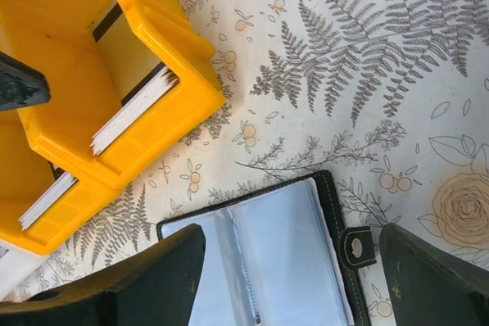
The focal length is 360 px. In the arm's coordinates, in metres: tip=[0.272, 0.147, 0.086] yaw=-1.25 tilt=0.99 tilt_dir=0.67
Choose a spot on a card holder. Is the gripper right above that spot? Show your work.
Card holder: at (354, 259)
Where the gripper would land: (354, 219)
Offset right in the picture ≈ 0.001 m
Offset up in the picture ≈ -0.023 m
Picture right, in the arm's axes = (cos(yaw), sin(yaw)) = (cos(-1.25), sin(-1.25)) = (0.315, -0.949)
Picture up, in the arm's axes = (-sin(yaw), cos(yaw)) = (0.949, 0.315)
Move = offset right × picture right + offset up × picture up = 0.001 × (0.315, -0.949) + (-0.023) × (0.949, 0.315) = (-0.022, -0.008) m
New position = tip + move = (0.272, 0.147) + (-0.022, -0.008) = (0.250, 0.139) m
Length of the move = √((-0.022)² + (-0.008)²) = 0.023 m
Lined up (within 0.02 m)? 0.023 ≥ 0.02, so no
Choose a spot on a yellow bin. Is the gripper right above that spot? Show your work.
Yellow bin: at (33, 21)
Where the gripper would land: (354, 219)
Offset right in the picture ≈ -0.246 m
Offset up in the picture ≈ 0.159 m
Picture right, in the arm's axes = (cos(yaw), sin(yaw)) = (cos(-1.25), sin(-1.25)) = (0.315, -0.949)
Picture up, in the arm's axes = (-sin(yaw), cos(yaw)) = (0.949, 0.315)
Move = offset right × picture right + offset up × picture up = -0.246 × (0.315, -0.949) + 0.159 × (0.949, 0.315) = (0.073, 0.284) m
New position = tip + move = (0.272, 0.147) + (0.073, 0.284) = (0.345, 0.431) m
Length of the move = √(0.073² + 0.284²) = 0.293 m
Lined up (within 0.02 m)? 0.293 ≥ 0.02, so no
